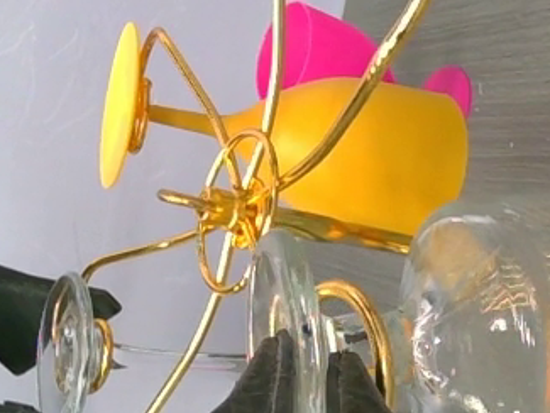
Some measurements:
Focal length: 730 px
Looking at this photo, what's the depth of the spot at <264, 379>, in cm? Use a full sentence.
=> Measured from the camera, the spot at <264, 379> is 11.9 cm away.
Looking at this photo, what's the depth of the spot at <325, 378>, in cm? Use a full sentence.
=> Measured from the camera, the spot at <325, 378> is 12.6 cm away.
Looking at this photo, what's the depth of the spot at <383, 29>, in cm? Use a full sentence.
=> Measured from the camera, the spot at <383, 29> is 76.3 cm away.
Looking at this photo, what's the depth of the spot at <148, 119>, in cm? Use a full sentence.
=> Measured from the camera, the spot at <148, 119> is 32.9 cm away.
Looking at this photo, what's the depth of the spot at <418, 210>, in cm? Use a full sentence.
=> Measured from the camera, the spot at <418, 210> is 36.9 cm away.
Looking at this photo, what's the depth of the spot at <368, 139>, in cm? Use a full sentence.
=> Measured from the camera, the spot at <368, 139> is 35.4 cm away.
